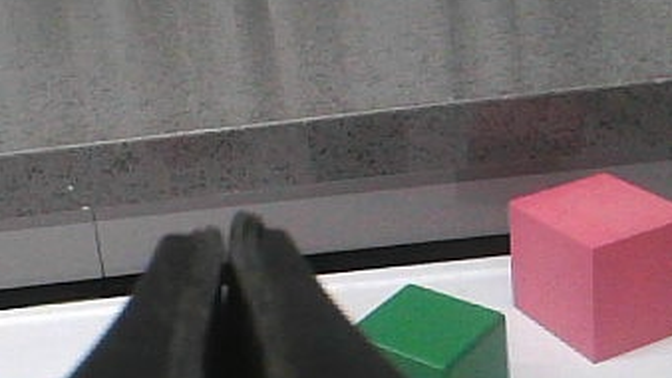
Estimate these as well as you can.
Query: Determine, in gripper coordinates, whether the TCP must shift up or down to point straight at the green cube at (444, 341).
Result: down
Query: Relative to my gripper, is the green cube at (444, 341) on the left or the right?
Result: right
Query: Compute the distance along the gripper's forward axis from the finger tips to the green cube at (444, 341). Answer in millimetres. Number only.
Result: 240
